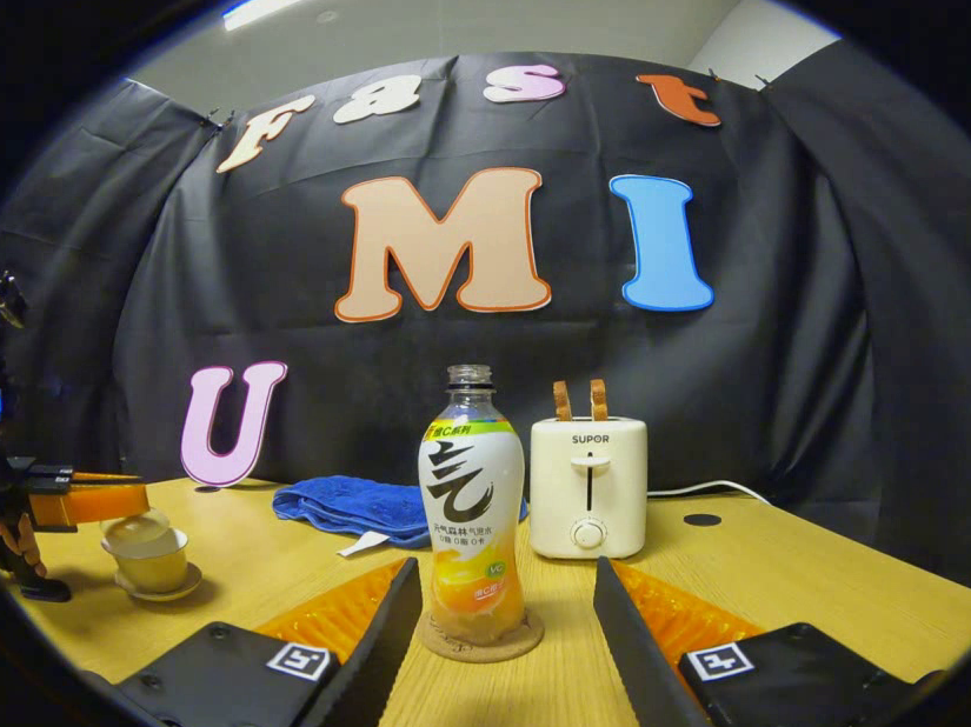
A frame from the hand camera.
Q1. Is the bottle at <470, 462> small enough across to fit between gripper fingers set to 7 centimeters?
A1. Yes

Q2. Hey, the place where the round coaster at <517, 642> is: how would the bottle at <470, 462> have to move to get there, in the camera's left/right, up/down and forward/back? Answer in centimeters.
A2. 2.5 centimeters to the right / 15.5 centimeters down / 2.0 centimeters forward

